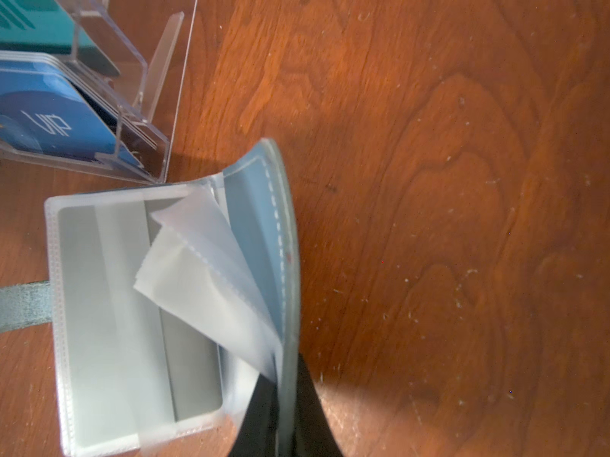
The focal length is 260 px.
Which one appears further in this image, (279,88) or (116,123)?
(279,88)

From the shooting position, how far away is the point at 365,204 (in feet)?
0.383

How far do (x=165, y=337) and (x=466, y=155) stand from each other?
5.61 inches

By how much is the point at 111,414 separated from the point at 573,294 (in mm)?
185

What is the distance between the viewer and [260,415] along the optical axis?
0.066 meters

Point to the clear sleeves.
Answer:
(209, 269)

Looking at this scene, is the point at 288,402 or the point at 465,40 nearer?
the point at 288,402

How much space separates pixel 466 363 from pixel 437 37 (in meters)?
0.129

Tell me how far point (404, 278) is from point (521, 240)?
1.80 inches

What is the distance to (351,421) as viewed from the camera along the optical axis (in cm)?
11.6

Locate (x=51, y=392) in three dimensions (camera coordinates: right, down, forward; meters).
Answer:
(-0.146, 0.089, 0.138)

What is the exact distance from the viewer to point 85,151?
0.382ft

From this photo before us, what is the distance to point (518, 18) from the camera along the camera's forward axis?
4.34 inches

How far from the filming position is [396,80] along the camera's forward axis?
0.116 meters

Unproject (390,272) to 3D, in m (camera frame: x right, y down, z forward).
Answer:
(0.036, 0.018, 0.115)

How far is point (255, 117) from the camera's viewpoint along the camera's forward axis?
0.406ft

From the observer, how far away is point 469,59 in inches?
4.42

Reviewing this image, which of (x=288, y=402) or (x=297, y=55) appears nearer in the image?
(x=288, y=402)
